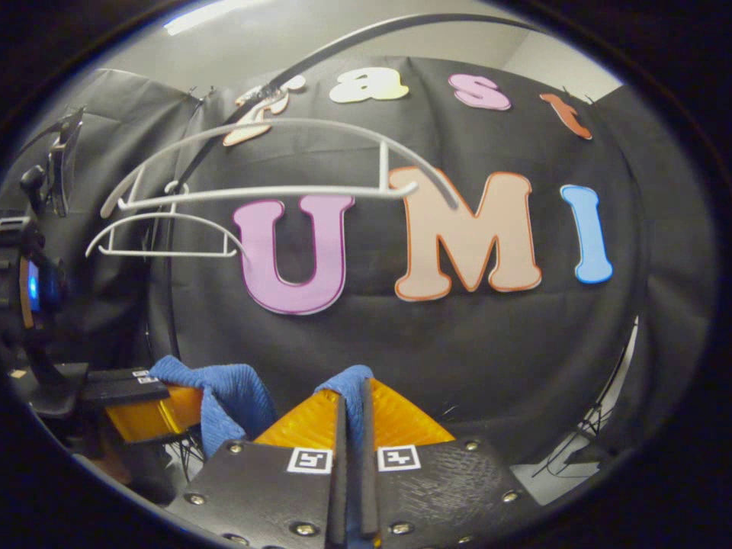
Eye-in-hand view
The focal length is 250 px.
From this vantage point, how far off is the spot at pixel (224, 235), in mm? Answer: Around 514 millimetres
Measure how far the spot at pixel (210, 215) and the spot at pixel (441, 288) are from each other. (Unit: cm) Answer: Around 58.8 centimetres
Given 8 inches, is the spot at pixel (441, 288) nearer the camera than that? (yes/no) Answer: No
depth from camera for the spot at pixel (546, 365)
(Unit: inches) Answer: Around 17.2 inches
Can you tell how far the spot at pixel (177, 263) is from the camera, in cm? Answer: Around 49.3 centimetres
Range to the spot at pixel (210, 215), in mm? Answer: Around 524 millimetres
